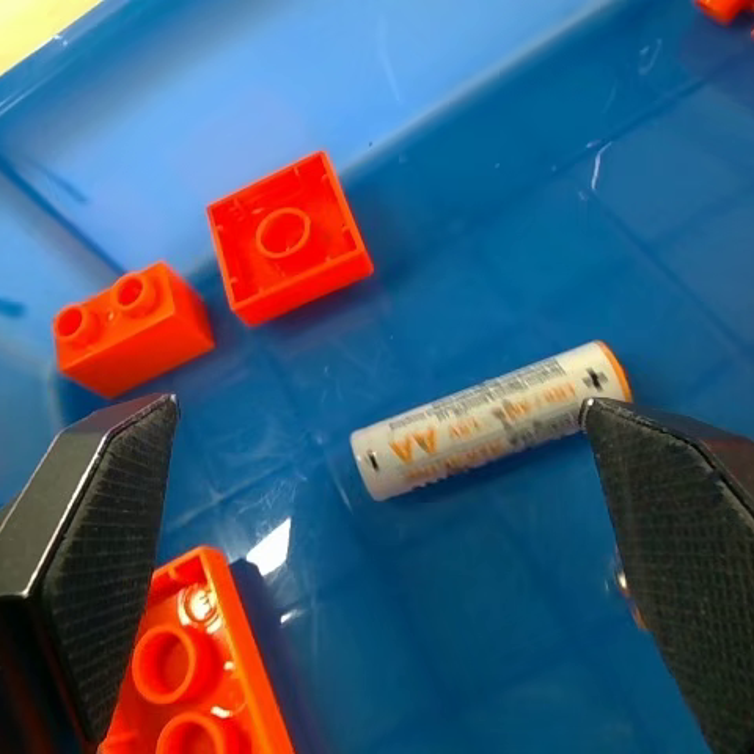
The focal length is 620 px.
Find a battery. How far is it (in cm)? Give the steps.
Position in the image: (523, 409)
Edges: (360, 470), (622, 372)
Apparent size = √((622 − 360)² + (470 − 372)²) = 280 px
Real size ≈ 5.1 cm
Distance = focal length × real size ÷ apparent size = 620 × 5.1 ÷ 280 = 11.3 cm
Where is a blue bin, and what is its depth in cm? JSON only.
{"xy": [572, 172], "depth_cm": 14.2}
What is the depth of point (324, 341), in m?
0.146
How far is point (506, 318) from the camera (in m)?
0.134
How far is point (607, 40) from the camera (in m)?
0.152
